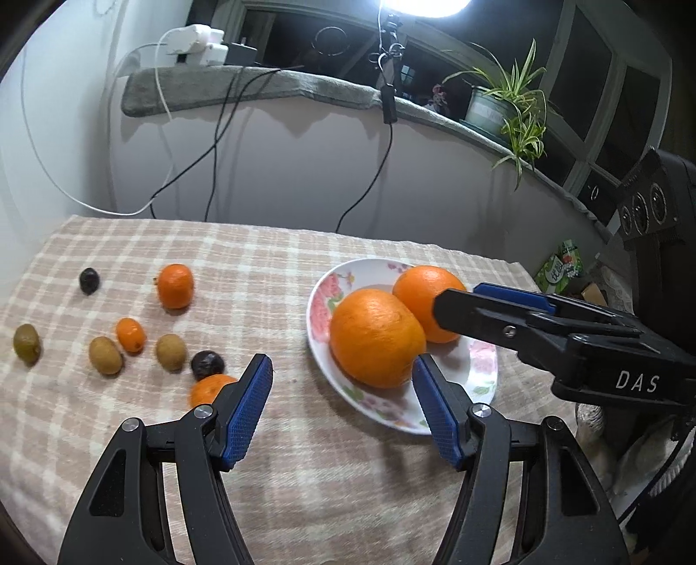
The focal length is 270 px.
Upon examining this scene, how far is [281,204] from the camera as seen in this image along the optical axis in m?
0.46

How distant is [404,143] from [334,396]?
0.42 meters

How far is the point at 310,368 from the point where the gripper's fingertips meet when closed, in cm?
7.9

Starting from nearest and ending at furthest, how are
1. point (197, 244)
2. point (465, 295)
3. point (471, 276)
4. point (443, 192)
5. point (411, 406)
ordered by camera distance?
point (465, 295) → point (411, 406) → point (197, 244) → point (471, 276) → point (443, 192)

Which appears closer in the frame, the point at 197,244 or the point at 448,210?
the point at 197,244

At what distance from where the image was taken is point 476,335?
0.335 ft

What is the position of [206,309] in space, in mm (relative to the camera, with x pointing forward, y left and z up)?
(210, 118, -18)

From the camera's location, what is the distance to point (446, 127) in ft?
1.27

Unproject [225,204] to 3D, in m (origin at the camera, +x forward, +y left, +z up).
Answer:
(0.442, 0.215, 0.156)

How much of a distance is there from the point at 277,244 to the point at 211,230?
0.273 feet

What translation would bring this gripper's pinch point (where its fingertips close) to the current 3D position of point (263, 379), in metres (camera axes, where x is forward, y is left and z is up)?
(-0.023, 0.034, -0.005)

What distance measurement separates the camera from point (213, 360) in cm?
16.3

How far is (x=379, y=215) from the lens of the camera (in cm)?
51.8

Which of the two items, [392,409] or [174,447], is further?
[392,409]

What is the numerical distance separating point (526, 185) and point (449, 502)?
65.1 cm

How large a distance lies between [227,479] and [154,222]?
0.968ft

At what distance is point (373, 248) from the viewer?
0.35 m

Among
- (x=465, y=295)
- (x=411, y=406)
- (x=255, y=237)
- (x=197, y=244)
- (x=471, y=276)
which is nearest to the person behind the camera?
(x=465, y=295)

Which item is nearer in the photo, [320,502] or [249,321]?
[320,502]

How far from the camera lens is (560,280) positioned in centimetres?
64.1

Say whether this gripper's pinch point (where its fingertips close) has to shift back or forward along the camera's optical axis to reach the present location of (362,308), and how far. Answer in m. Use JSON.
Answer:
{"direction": "forward", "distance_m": 0.036}

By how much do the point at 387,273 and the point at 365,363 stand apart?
0.13 m

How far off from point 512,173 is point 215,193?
61.8 centimetres

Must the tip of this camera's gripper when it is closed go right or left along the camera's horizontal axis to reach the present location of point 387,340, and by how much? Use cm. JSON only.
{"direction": "right", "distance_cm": 2.7}

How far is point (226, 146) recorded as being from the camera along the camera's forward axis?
0.36 m

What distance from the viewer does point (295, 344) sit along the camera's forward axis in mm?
212

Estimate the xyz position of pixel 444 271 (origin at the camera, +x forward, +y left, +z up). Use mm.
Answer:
(225, -91, 15)
